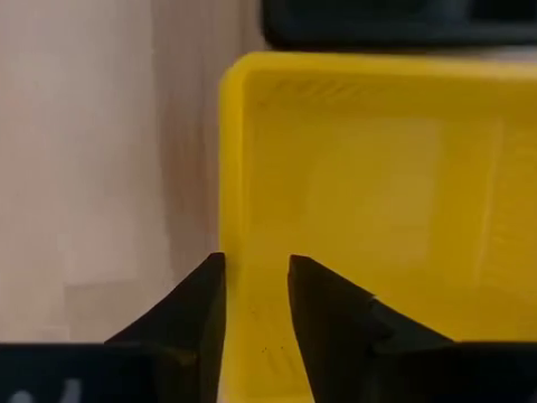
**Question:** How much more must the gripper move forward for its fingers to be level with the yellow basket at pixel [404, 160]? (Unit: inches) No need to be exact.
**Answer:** Approx. 4 inches.

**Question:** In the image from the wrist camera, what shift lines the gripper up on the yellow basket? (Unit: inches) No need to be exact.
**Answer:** Move 3 inches right and 0 inches up.

